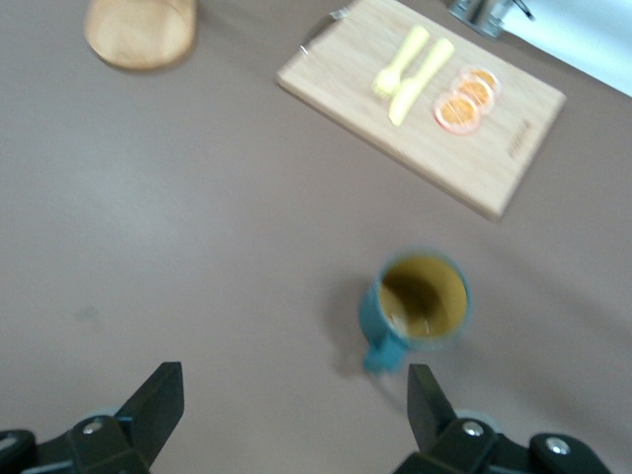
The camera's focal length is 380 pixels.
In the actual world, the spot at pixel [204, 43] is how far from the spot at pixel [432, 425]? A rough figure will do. 22 in
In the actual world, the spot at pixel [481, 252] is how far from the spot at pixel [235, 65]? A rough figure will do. 16 in
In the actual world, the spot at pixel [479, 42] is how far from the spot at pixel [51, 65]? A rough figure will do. 24 in
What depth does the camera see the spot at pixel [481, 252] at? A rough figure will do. 17 in
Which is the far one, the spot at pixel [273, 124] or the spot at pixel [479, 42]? the spot at pixel [479, 42]
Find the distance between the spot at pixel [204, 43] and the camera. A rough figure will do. 21 in
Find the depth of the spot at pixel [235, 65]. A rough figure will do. 20 in
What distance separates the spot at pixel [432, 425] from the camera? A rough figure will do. 5 in
